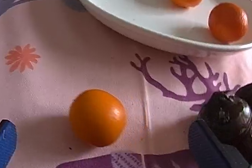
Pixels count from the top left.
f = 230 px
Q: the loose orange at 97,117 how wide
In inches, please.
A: Around 1.4 inches, I'd say.
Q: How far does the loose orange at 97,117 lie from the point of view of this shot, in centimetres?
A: Close to 13.1 centimetres.
